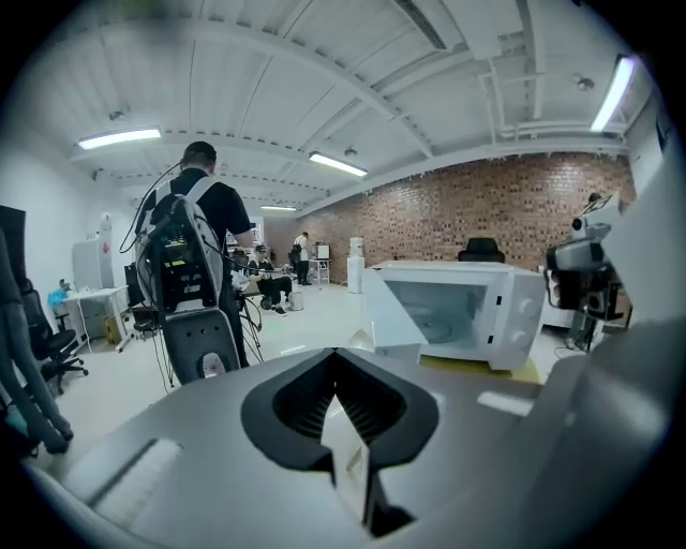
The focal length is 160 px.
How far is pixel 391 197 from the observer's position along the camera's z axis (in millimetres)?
3240

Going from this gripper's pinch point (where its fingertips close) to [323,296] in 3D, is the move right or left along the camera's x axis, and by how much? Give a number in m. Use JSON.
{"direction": "left", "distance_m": 0.392}

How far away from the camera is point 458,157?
2073 mm

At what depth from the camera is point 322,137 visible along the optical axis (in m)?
2.248

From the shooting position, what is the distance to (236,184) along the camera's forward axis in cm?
325.8

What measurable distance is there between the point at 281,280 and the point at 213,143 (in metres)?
2.609

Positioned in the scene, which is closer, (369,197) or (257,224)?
(369,197)

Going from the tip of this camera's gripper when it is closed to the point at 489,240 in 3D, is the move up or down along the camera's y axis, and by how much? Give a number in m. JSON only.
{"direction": "up", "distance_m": 0.387}

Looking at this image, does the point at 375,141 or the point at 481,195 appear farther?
the point at 375,141

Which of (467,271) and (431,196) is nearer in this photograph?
(467,271)

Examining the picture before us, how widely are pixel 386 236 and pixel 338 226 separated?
1.632 m

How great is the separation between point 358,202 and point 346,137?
1744mm

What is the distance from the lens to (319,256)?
187.88 inches

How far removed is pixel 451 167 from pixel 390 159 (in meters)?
1.280

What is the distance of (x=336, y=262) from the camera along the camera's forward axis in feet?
15.676

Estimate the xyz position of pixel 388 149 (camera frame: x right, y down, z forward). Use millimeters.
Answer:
(936, -2347, 2619)

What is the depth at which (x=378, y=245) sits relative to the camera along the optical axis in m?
3.638

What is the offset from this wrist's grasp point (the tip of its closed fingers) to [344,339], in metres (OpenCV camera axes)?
(0.051, 0.800, 1.834)

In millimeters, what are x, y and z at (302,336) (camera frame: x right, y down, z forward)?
(-487, 851, 2020)

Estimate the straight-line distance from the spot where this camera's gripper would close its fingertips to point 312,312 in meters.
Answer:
2.797

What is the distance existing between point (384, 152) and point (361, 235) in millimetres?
1936

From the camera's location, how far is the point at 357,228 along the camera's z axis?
13.296 feet

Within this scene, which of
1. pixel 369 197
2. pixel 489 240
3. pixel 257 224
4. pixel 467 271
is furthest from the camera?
pixel 257 224

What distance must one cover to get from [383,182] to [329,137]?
1.556m

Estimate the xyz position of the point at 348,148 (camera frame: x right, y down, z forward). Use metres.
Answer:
(0.143, -1.937, 2.191)

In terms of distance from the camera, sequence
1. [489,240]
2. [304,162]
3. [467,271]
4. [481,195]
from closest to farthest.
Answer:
[467,271] → [489,240] → [481,195] → [304,162]

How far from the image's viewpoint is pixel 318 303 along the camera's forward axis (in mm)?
3223
